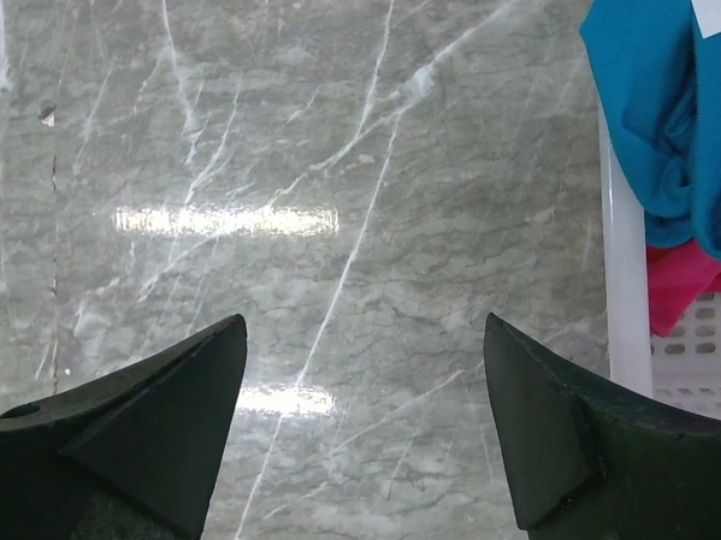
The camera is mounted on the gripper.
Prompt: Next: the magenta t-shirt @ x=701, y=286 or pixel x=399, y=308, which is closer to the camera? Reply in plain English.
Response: The magenta t-shirt @ x=701, y=286.

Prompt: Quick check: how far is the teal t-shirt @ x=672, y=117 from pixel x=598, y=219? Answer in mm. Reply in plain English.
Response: They're about 121 mm apart.

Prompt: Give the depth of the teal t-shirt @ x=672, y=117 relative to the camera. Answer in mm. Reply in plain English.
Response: Roughly 142 mm from the viewpoint.

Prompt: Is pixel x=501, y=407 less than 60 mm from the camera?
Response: no

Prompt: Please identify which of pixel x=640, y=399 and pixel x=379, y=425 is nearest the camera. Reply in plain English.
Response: Pixel x=640, y=399 is closest.

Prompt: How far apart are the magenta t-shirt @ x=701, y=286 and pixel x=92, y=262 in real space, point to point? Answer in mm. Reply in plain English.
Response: 323 mm or so.

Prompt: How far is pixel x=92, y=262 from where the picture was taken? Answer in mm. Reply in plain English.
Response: I'd say 299 mm.

